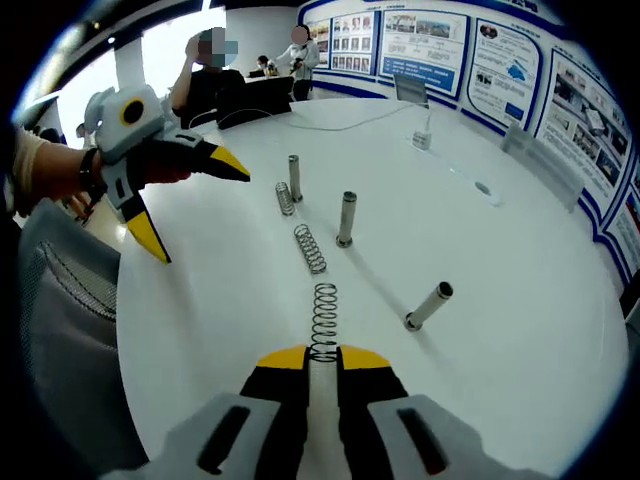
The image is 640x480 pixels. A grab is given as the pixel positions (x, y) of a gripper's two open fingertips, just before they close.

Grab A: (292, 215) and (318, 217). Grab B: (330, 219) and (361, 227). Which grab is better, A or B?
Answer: B

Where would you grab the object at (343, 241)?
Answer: [[331, 203], [364, 243]]

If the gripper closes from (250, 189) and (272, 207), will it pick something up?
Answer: No

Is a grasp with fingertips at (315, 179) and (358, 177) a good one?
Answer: No

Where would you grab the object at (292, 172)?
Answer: [[278, 174], [309, 189]]

